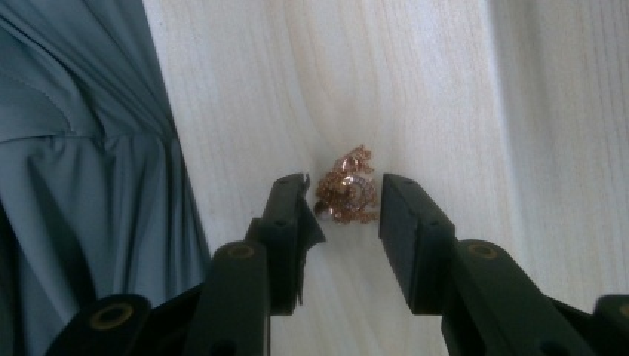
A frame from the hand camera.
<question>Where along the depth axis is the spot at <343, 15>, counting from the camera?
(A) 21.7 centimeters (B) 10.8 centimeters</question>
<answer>B</answer>
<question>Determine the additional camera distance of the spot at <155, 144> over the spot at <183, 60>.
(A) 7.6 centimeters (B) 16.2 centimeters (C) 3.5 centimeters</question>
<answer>A</answer>
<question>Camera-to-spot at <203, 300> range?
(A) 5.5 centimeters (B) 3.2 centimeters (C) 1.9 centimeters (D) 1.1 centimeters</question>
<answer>A</answer>
